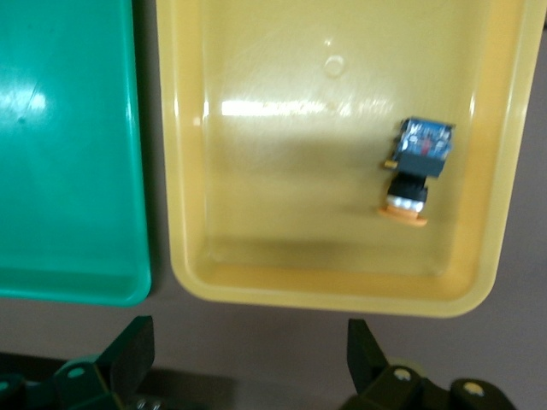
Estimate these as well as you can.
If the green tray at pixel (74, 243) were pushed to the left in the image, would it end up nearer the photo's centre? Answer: no
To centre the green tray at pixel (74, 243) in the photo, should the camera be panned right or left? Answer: left
